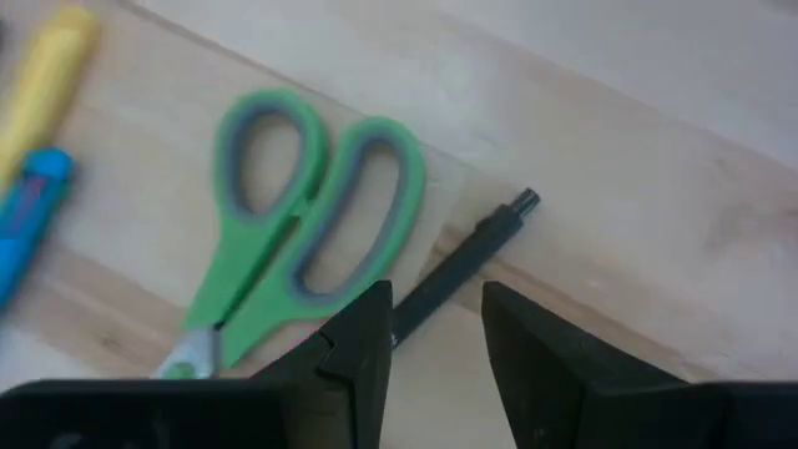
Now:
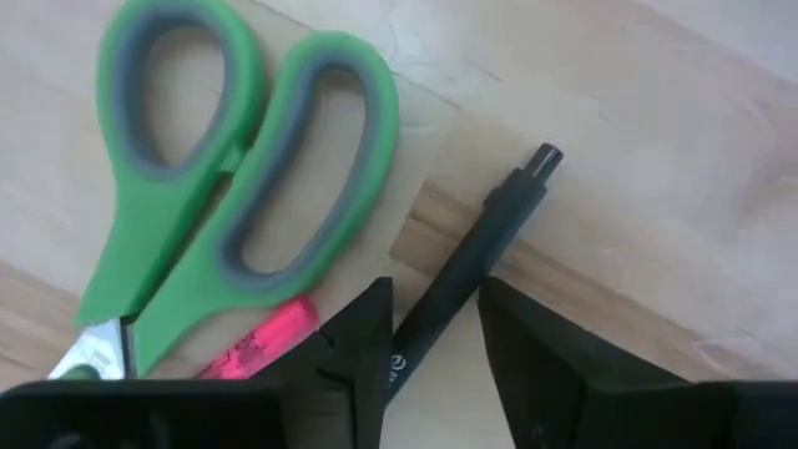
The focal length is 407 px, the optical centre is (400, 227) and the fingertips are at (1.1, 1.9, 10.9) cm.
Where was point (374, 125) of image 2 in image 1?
[405, 180]
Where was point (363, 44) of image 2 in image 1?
[399, 124]
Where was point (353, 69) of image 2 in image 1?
[391, 141]
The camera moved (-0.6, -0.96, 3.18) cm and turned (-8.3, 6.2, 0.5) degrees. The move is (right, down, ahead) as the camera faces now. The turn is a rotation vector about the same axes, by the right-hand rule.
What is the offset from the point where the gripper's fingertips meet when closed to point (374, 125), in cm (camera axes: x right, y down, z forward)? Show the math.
In image 1: (405, 180)
Lens distortion: small
With the camera's turn undone = (405, 180) rotated by (8.3, -6.2, -0.5) degrees = (360, 119)
Shift in x = 360 - 374 = -14 px
Pixels from centre = 360 - 400 = -40 px
Depth = (focal length * move right - pixels from centre * move ahead) / shift = (407 * (-0.6) - (-40) * 3.18) / (-14) = (-244.2 - (-127.2)) / (-14) = -117 / (-14) = 8.4 cm
Right of the camera = (x - centre x) * depth / focal length = (374 - 400) * 8.4 / 407 = -0.5 cm
Down from the camera = (y - centre y) * depth / focal length = (125 - 227) * 8.4 / 407 = -2.1 cm
Offset = (right, down, depth) - fingertips = (-0.5, -2.1, 8.4) - (1.1, 1.9, 10.9) = (-1.6, -4.0, -2.5) cm
Between the fingers? no
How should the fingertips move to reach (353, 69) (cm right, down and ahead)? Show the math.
In image 1: (391, 141)
Lens distortion: small
With the camera's turn undone = (391, 141) rotated by (8.3, -6.2, -0.5) degrees = (344, 76)
Shift in x = 344 - 353 = -9 px, too small to triangulate
Estimated depth: about 9.0 cm
Right of the camera = (x - centre x) * depth / focal length = (353 - 400) * 9.0 / 407 = -1.0 cm
Down from the camera = (y - centre y) * depth / focal length = (69 - 227) * 9.0 / 407 = -3.5 cm
Offset = (right, down, depth) - fingertips = (-1.0, -3.5, 9.0) - (1.1, 1.9, 10.9) = (-2.1, -5.4, -1.9) cm
Between the fingers? no
